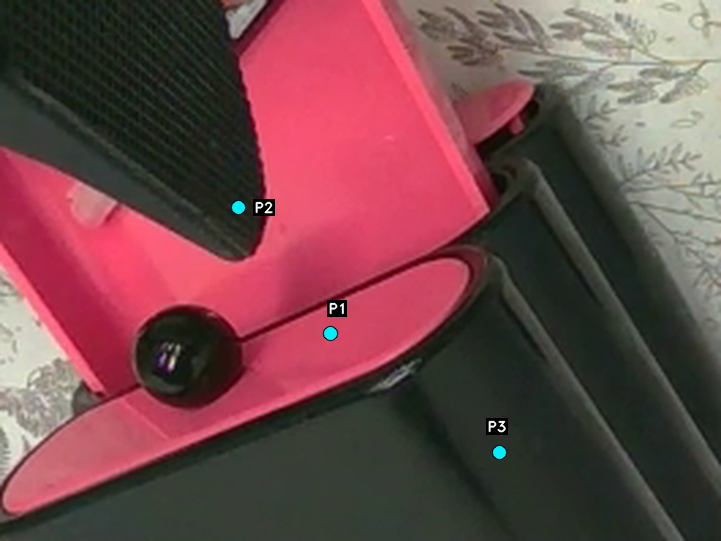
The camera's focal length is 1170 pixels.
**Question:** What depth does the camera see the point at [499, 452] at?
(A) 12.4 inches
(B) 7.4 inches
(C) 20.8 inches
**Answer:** (A) 12.4 inches

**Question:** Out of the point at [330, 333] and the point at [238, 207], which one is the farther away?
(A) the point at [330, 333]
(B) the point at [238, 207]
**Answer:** (A) the point at [330, 333]

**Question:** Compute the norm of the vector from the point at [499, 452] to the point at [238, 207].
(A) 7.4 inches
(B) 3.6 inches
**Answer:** (A) 7.4 inches

